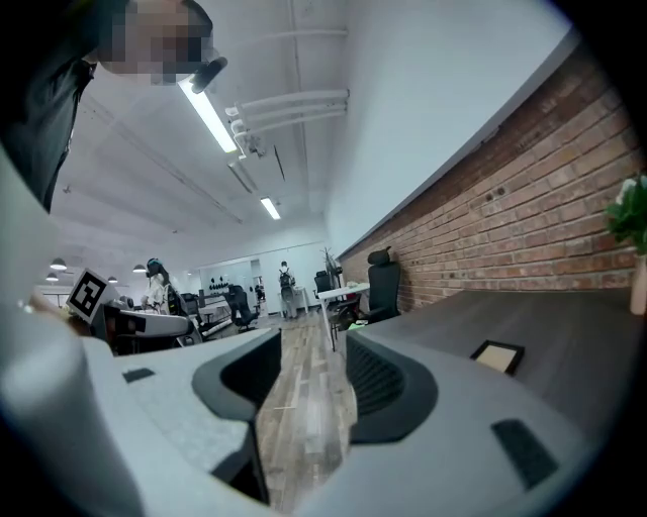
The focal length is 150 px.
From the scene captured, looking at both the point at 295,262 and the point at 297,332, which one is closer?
the point at 297,332

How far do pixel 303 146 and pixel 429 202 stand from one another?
2233 millimetres

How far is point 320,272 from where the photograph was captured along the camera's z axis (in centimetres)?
473.4

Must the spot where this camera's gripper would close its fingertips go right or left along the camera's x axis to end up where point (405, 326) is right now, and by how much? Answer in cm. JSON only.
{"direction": "right", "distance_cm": 38.4}

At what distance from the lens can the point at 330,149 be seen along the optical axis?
2383 mm

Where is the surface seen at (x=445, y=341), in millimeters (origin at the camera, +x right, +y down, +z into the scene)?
(397, 258, 348)

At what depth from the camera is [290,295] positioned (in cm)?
415.6

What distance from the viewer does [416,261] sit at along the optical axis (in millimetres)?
1169

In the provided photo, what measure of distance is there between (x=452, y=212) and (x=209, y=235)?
18.563 feet

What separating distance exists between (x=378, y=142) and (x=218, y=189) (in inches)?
137.38

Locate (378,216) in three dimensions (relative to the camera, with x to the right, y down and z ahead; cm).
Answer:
(63.5, -41.4, 144.2)

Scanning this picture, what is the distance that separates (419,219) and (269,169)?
2.747 meters

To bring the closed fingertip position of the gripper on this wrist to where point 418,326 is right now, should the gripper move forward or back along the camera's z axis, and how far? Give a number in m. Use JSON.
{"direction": "forward", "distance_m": 0.408}

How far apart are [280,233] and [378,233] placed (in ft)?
11.440

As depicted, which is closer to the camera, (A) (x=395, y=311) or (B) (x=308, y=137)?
(A) (x=395, y=311)

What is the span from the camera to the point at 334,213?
3.459 m

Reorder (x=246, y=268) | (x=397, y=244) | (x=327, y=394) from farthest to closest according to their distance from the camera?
1. (x=246, y=268)
2. (x=397, y=244)
3. (x=327, y=394)

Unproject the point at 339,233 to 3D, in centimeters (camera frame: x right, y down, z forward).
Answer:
(54.3, -55.0, 345.1)

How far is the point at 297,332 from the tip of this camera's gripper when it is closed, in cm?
311.7

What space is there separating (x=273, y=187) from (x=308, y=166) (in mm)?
1000

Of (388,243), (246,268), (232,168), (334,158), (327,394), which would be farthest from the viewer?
(246,268)

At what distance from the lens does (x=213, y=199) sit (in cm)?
331.6

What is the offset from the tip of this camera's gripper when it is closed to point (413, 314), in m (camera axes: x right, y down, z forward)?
(0.489, 0.226, 0.539)

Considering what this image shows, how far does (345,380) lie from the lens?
1216 mm

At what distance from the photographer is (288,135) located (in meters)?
2.013

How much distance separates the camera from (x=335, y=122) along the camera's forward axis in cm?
178.0
